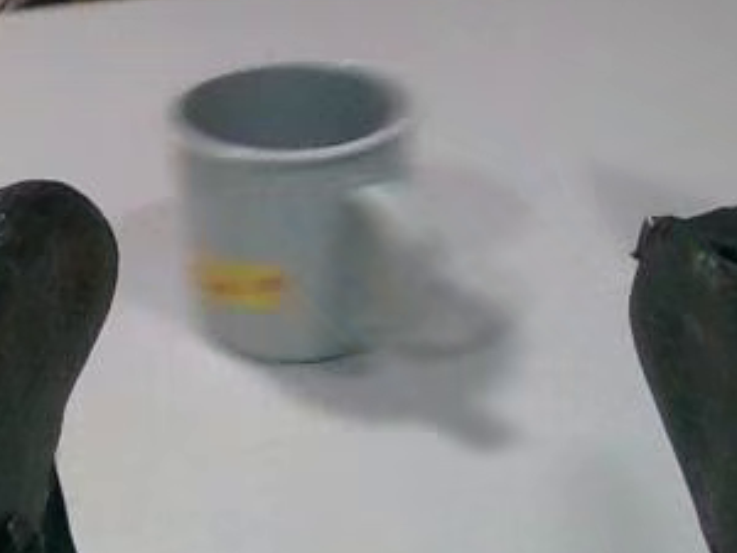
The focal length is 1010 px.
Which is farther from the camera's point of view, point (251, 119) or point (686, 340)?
point (251, 119)

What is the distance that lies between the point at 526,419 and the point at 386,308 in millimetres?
60

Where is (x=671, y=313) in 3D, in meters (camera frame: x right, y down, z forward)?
(0.028, 0.003, 0.095)

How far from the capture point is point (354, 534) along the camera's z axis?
0.913 ft

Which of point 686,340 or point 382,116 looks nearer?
point 686,340

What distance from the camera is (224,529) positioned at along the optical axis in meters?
0.278

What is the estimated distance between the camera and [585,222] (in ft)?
1.375

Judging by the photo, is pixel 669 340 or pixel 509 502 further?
pixel 509 502

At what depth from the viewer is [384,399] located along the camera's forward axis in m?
0.324

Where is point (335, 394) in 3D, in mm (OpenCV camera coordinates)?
(-11, 37, 327)

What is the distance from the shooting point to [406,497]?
290 mm

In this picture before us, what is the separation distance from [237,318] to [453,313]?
0.258 ft

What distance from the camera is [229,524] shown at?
28.0cm

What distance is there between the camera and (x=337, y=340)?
0.338 m

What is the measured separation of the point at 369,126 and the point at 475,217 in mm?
87

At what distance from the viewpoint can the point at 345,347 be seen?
13.41 inches

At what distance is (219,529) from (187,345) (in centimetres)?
8.5

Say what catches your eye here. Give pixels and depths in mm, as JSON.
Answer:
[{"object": "grey mug", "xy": [283, 212], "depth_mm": 310}]
